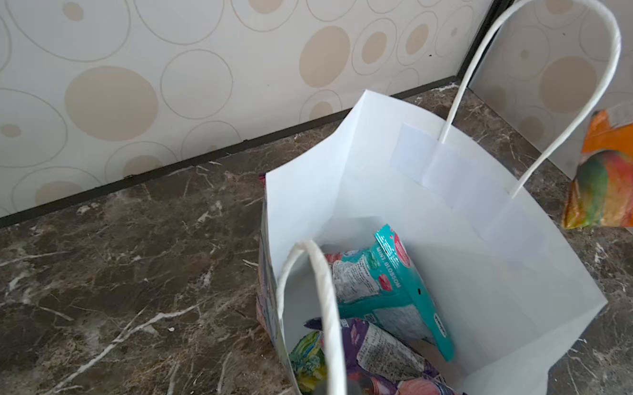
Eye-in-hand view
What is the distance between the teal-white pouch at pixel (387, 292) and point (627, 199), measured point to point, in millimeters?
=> 212
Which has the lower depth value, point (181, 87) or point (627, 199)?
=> point (627, 199)
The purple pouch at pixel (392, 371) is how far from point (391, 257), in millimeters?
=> 102
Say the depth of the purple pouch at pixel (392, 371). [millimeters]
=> 286
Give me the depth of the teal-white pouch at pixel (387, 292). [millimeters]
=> 298
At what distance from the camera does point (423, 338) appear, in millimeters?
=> 301
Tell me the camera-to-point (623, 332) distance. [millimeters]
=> 441
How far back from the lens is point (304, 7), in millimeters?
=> 495
